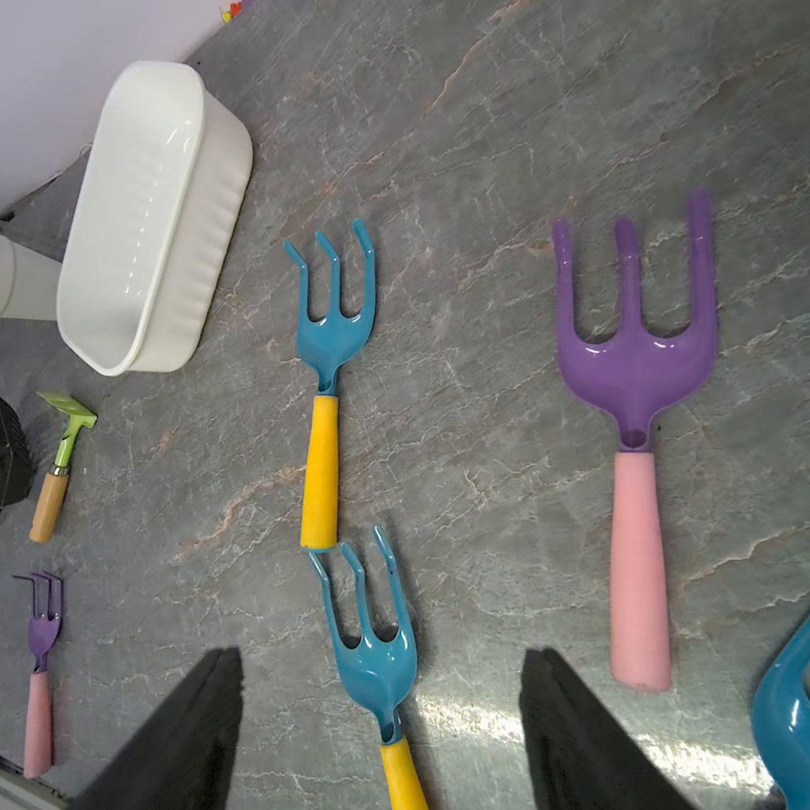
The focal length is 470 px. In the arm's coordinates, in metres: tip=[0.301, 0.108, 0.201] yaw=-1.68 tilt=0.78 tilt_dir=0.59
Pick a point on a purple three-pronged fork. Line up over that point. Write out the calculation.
Purple three-pronged fork: pixel (638, 367)
Where the gripper would land: (569, 546)
Gap right in the image: about 0.038 m
Gap up in the image: about 0.087 m
Image right, in the arm's axes = (cos(yaw), sin(yaw)) = (cos(-1.68), sin(-1.68)) = (-0.109, -0.994)
Image up, in the arm's axes = (-sin(yaw), cos(yaw)) = (0.994, -0.109)
Move = gap right * image right + gap up * image up = 0.038 * (-0.109, -0.994) + 0.087 * (0.994, -0.109) = (0.082, -0.047) m
Target = tip + move = (0.301, 0.108) + (0.082, -0.047) = (0.383, 0.061) m
Length of the move = sqrt(0.082^2 + (-0.047)^2) = 0.095 m
Lined up to begin with (within 0.02 m)? 0.095 >= 0.02, so no
